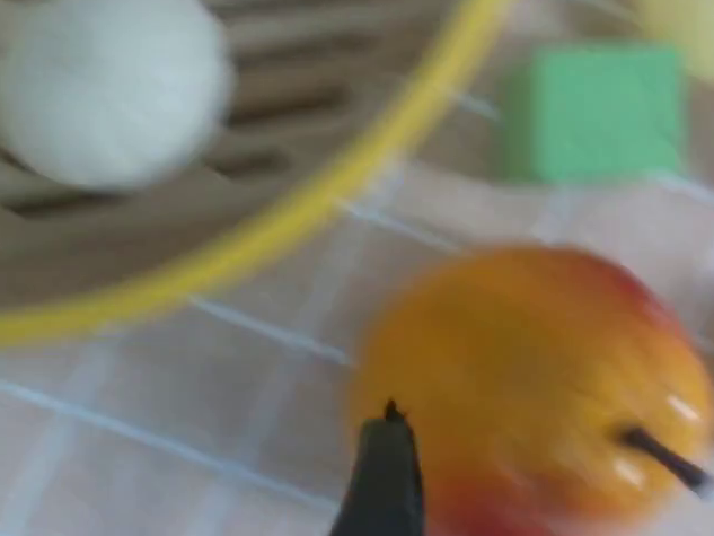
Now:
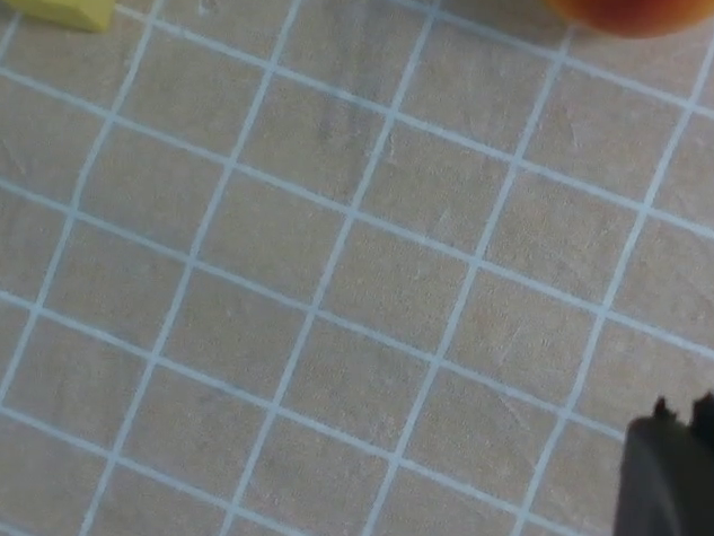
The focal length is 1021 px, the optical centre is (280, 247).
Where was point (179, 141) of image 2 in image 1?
out of view
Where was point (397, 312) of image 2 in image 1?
out of view
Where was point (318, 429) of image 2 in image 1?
out of view
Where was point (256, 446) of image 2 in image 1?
out of view
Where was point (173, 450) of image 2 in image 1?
out of view
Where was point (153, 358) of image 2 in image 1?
out of view
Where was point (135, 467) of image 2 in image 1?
out of view
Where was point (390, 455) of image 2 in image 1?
out of view
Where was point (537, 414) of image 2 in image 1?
out of view
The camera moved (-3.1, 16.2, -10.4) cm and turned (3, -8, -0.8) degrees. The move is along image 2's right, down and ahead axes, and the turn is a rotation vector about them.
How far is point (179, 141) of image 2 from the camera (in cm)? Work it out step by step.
Match in image 1: out of view, so can't triangulate
Depth by eye ≈ 38.4 cm
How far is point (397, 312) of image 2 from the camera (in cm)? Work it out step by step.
Match in image 1: out of view, so can't triangulate
Depth by eye ≈ 37.4 cm
